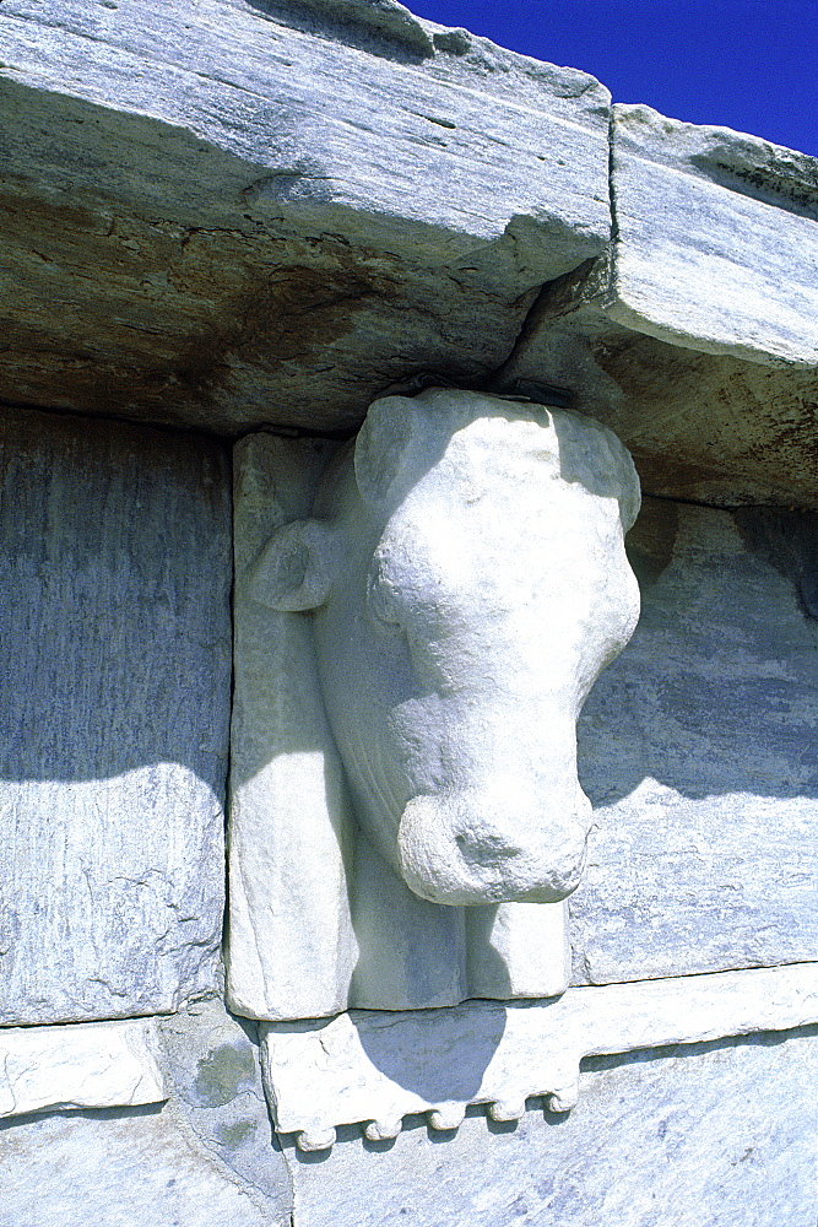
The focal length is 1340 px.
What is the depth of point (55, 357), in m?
1.286
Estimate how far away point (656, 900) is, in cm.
161.4
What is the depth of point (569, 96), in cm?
119.1
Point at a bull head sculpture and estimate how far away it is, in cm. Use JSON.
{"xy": [464, 632], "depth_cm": 121.3}
